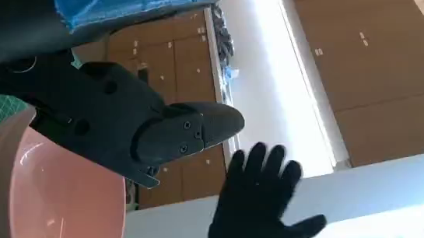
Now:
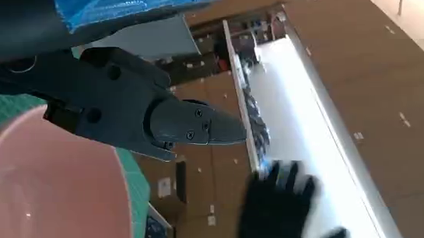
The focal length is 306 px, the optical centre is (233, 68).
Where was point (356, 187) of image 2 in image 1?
[309, 98]
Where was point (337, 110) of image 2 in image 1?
[301, 25]
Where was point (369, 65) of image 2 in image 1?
out of view
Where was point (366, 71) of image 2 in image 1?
out of view
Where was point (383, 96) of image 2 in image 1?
[347, 15]
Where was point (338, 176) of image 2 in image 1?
[294, 88]
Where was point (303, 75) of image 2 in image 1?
out of view
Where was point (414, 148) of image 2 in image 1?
[367, 65]
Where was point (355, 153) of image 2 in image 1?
[313, 67]
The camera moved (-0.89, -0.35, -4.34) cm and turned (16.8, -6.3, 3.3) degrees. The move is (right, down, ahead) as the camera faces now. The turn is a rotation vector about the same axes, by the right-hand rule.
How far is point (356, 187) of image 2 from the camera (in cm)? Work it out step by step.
Same point in image 1: (309, 98)
Lens distortion: small
Without the rotation = (309, 98) rotated by (-16.8, 6.3, -3.3) degrees = (358, 191)
Parallax in y = 191 - 187 = 4 px, too small to triangulate
Depth: about 206.8 cm
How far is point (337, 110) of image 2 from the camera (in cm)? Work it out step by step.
Same point in image 1: (301, 25)
Lens distortion: small
Without the rotation = (301, 25) rotated by (-16.8, 6.3, -3.3) degrees = (337, 110)
Parallax in x = 337 - 337 = 0 px, too small to triangulate
Depth: about 235.9 cm
